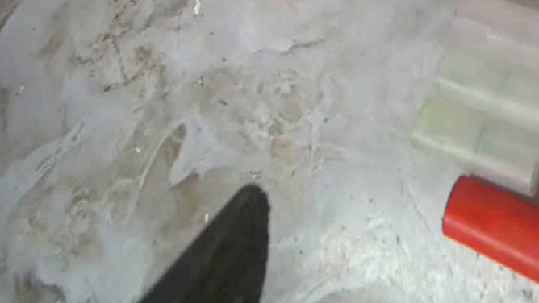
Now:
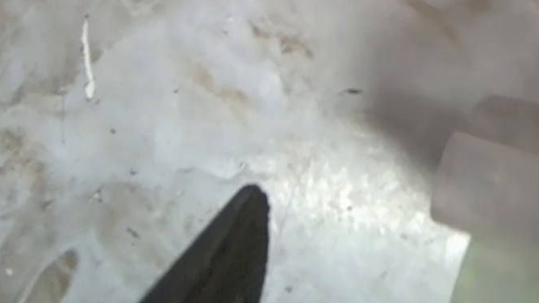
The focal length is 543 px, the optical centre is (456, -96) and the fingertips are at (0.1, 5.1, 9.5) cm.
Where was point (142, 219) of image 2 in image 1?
[230, 91]
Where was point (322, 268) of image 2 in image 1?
[346, 100]
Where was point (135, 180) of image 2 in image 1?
[226, 64]
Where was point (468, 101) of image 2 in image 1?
out of view
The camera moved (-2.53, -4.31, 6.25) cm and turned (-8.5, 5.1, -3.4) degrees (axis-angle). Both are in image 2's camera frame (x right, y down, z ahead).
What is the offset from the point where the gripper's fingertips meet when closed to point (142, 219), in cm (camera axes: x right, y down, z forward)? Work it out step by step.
Match in image 1: (230, 91)
Lens distortion: small
Without the rotation = (230, 91) rotated by (8.5, -5.1, 3.4) degrees = (172, -4)
Parallax in y = -4 - 219 = -223 px
Pixels from centre = -4 - (-96) = 92 px
Depth = (focal length * move down - pixels from centre * move ahead) / parallax = (543 * (-4.31) - 92 * 6.25) / (-223) = (-2340.33 - 575) / (-223) = -2915.33 / (-223) = 13.1 cm
Right of the camera: about -7.6 cm
Down from the camera: about 7.1 cm
Offset = (right, down, depth) - fingertips = (-7.6, 7.1, 13.1) - (0.1, 5.1, 9.5) = (-7.7, 2.0, 3.6) cm
Between the fingers? no
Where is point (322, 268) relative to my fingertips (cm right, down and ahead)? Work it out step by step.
Match in image 1: (346, 100)
Lens distortion: small
Without the rotation = (346, 100) rotated by (8.5, -5.1, 3.4) degrees = (291, 8)
Parallax in y = 8 - 268 = -260 px
Pixels from centre = 8 - (-96) = 104 px
Depth = (focal length * move down - pixels from centre * move ahead) / parallax = (543 * (-4.31) - 104 * 6.25) / (-260) = (-2340.33 - 650) / (-260) = -2990.33 / (-260) = 11.5 cm
Right of the camera: about -2.8 cm
Down from the camera: about 7.2 cm
Offset = (right, down, depth) - fingertips = (-2.8, 7.2, 11.5) - (0.1, 5.1, 9.5) = (-2.9, 2.1, 2.0) cm
Between the fingers? no
